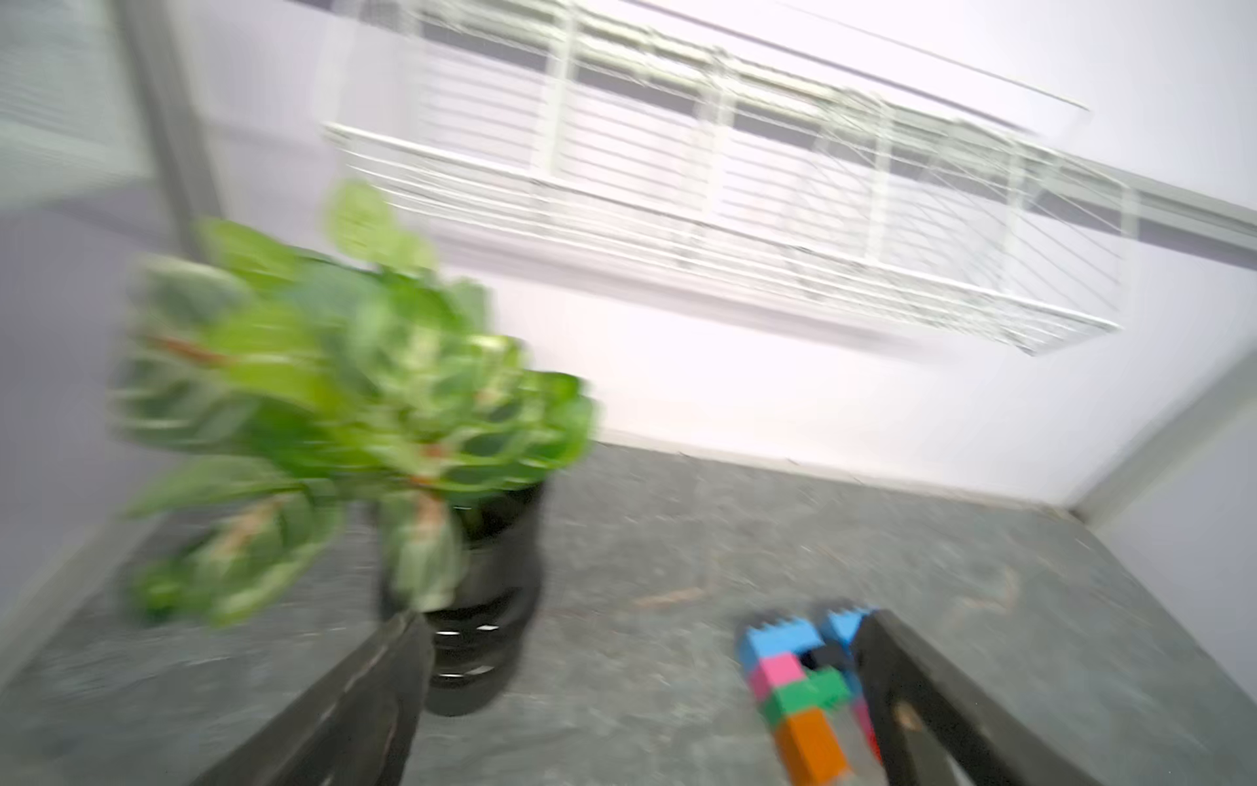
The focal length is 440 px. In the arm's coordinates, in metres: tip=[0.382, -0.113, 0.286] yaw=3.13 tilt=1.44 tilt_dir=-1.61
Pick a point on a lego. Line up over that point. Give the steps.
Lego: at (800, 681)
Spot straight below the gripper: below the image
Gap right in the image ≈ 0.198 m
Gap up in the image ≈ 0.120 m
Image right, in the arm's axes = (cos(yaw), sin(yaw)) = (cos(3.13), sin(3.13)) = (-1.000, 0.012)
Image up, in the arm's axes = (-sin(yaw), cos(yaw)) = (-0.012, -1.000)
Move = gap right · image right + gap up · image up = 0.198 · (-1.000, 0.012) + 0.120 · (-0.012, -1.000) = (-0.199, -0.118) m
Goal = tip + move = (0.382, -0.113) + (-0.199, -0.118) = (0.183, -0.231) m
Length of the move = √((-0.199)² + (-0.118)²) = 0.231 m
Already lined up (within 0.02 m)? 0.231 ≥ 0.02, so no
